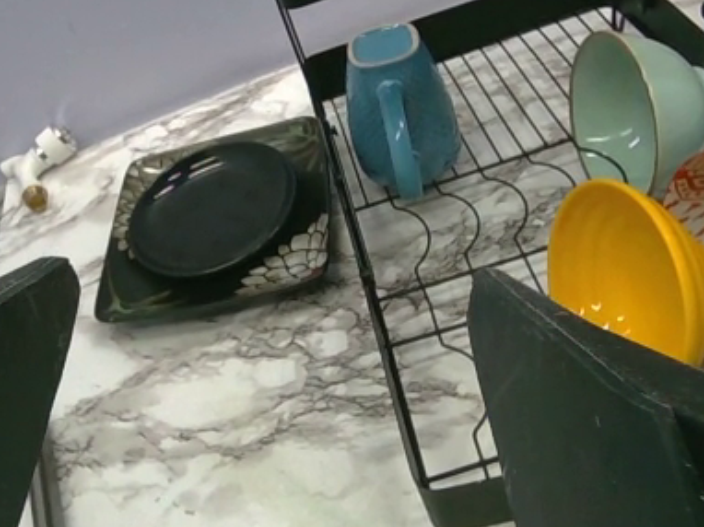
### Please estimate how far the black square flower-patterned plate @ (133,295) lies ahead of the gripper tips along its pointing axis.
about 22.7 centimetres

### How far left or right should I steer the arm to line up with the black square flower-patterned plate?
left: 11.3 centimetres

